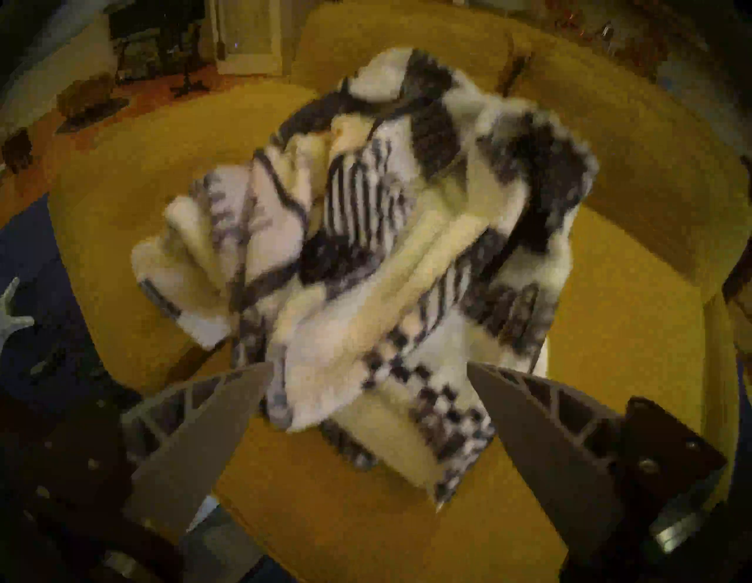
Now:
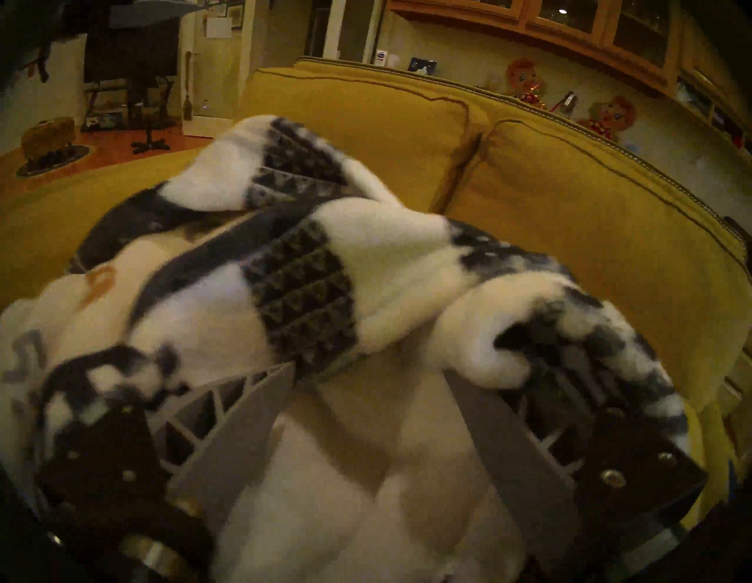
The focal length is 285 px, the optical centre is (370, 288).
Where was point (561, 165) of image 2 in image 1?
[587, 83]
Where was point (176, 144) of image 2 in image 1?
[213, 84]
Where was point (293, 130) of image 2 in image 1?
[425, 55]
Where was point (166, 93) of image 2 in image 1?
[196, 37]
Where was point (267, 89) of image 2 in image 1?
[330, 22]
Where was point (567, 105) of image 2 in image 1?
[604, 35]
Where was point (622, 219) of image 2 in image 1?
[634, 128]
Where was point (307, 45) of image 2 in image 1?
out of view
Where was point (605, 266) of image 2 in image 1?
[621, 163]
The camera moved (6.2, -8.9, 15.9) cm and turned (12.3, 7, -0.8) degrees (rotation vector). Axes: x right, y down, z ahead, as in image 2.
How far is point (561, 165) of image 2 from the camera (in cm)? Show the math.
Match in image 1: (587, 83)
Lens distortion: too large to triangulate
Depth ≈ 42.1 cm
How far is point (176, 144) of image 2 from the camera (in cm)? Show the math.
Match in image 1: (213, 84)
Lens distortion: too large to triangulate
Depth ≈ 270.0 cm
